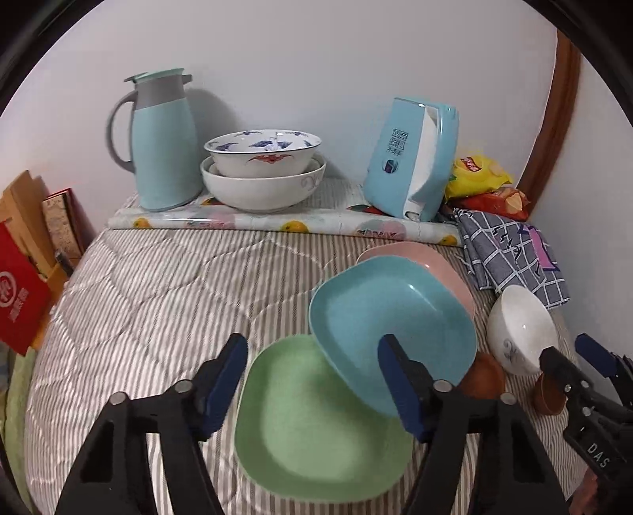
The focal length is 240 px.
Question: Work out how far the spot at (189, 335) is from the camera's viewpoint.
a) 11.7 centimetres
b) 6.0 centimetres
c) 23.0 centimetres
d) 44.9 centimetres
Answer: c

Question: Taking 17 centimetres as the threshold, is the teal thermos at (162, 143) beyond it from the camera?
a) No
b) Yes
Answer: b

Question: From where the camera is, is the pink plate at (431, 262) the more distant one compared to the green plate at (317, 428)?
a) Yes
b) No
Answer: a

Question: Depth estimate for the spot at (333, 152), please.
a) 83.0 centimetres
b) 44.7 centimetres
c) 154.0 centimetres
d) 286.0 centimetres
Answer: b

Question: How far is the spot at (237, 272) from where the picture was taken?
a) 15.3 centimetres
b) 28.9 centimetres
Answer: b

